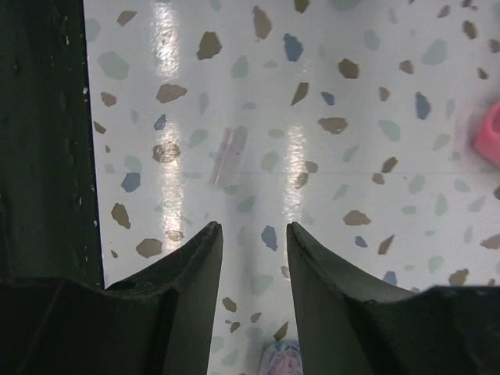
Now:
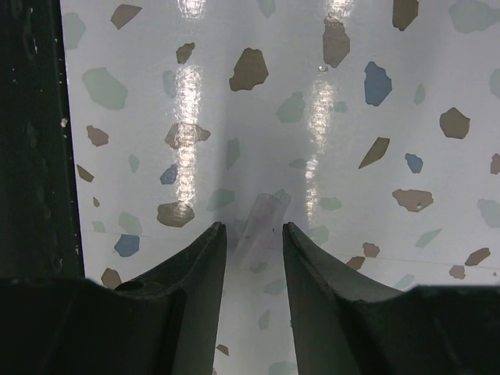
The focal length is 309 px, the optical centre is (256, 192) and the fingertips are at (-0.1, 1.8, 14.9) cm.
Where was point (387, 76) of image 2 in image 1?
[299, 41]
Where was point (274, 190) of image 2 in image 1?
[235, 126]
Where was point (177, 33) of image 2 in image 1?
[161, 25]
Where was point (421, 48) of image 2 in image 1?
[316, 23]
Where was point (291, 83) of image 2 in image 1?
[237, 52]
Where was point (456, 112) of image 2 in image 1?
[348, 61]
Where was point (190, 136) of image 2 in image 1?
[173, 93]
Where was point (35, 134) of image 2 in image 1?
[65, 100]
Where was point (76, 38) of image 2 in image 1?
[95, 34]
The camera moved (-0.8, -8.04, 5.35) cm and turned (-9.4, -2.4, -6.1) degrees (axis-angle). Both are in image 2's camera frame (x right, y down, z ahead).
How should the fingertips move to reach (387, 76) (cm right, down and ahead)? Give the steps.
Match in image 1: (299, 41)
Lens distortion: small
Corrected for the turn = (299, 41) rotated by (9.4, 2.4, 6.1) degrees = (338, -22)
Parallax in y = -22 - 76 = -98 px
Pixels from centre = -22 - 192 = -214 px
Depth = (focal length * move down - pixels from centre * move ahead) / parallax = (309 * (-8.04) - (-214) * 5.35) / (-98) = (-2484.36 - (-1144.9)) / (-98) = -1339.46 / (-98) = 13.7 cm
Right of the camera = (x - centre x) * depth / focal length = (387 - 256) * 13.7 / 309 = 5.8 cm
Down from the camera = (y - centre y) * depth / focal length = (76 - 192) * 13.7 / 309 = -5.1 cm
From the fingertips = (right, down, depth) - fingertips = (5.8, -5.1, 13.7) - (-0.1, 1.8, 14.9) = (5.9, -6.9, -1.2) cm
Is that point where the fingertips would close? no
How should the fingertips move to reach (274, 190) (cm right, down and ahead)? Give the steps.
Match in image 1: (235, 126)
Lens distortion: small
Corrected for the turn = (235, 126) rotated by (9.4, 2.4, 6.1) degrees = (258, 69)
Parallax in y = 69 - 190 = -121 px
Pixels from centre = 69 - 192 = -123 px
Depth = (focal length * move down - pixels from centre * move ahead) / parallax = (309 * (-8.04) - (-123) * 5.35) / (-121) = (-2484.36 - (-658.05)) / (-121) = -1826.31 / (-121) = 15.1 cm
Right of the camera = (x - centre x) * depth / focal length = (274 - 256) * 15.1 / 309 = 0.9 cm
Down from the camera = (y - centre y) * depth / focal length = (190 - 192) * 15.1 / 309 = -0.1 cm
From the fingertips = (right, down, depth) - fingertips = (0.9, -0.1, 15.1) - (-0.1, 1.8, 14.9) = (1.0, -1.9, 0.2) cm
Is that point where the fingertips would close? maybe
